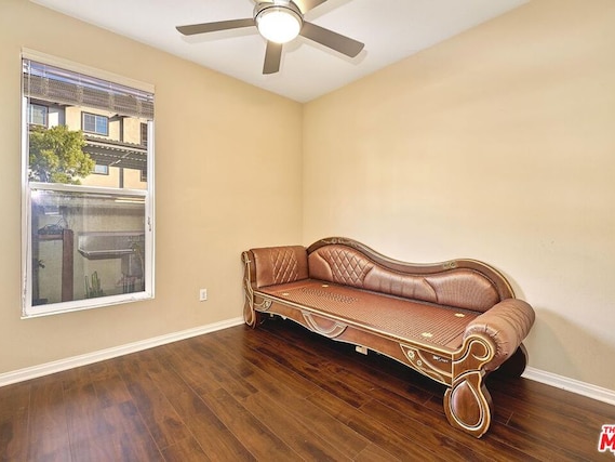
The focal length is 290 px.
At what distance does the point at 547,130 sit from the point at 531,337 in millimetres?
1585

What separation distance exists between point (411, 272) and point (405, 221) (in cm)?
53

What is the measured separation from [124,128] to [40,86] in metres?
0.61

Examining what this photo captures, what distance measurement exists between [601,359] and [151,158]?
395 cm

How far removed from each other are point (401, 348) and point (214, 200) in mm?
2410

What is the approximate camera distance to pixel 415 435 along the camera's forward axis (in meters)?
1.68

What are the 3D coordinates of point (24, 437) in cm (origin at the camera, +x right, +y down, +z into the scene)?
(-159, 116, 163)

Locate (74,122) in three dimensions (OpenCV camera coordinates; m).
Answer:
(-1.95, -0.90, 2.43)

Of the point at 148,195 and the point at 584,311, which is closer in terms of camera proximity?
the point at 584,311

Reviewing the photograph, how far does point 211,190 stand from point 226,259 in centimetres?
80

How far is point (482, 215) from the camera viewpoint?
2.55 metres

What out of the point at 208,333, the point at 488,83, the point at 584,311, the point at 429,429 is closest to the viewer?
the point at 429,429

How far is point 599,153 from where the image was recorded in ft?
6.69

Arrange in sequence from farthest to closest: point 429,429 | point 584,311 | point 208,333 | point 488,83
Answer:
point 208,333 > point 488,83 > point 584,311 > point 429,429

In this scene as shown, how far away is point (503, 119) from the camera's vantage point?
95.5 inches

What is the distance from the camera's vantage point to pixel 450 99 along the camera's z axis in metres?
2.73

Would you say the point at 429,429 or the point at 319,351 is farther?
the point at 319,351

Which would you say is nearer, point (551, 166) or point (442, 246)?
point (551, 166)

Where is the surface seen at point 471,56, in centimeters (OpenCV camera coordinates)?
(144, -153, 259)

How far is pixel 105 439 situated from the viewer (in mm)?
1623

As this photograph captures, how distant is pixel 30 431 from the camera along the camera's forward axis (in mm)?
1683

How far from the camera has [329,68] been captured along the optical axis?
3.23 meters

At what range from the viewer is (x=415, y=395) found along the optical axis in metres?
2.08
